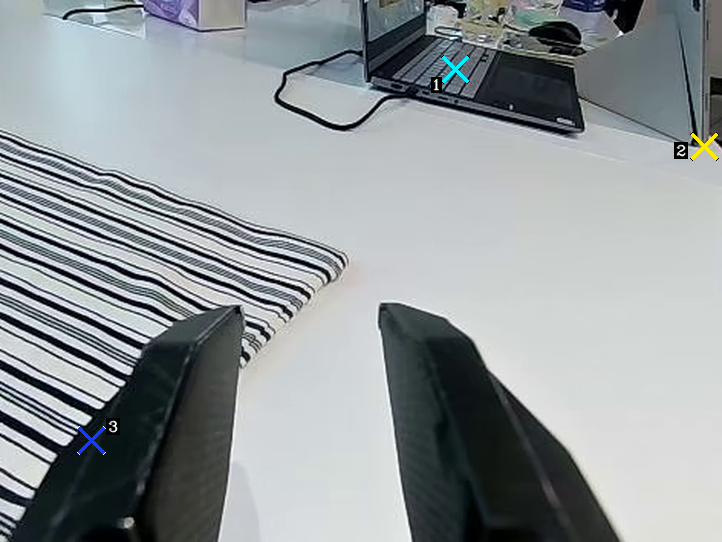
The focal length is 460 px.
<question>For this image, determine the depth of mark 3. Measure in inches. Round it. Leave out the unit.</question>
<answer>2</answer>
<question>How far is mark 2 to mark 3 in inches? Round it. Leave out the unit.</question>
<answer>28</answer>
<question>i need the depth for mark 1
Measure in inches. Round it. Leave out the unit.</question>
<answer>25</answer>
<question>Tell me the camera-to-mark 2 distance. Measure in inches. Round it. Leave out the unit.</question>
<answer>23</answer>
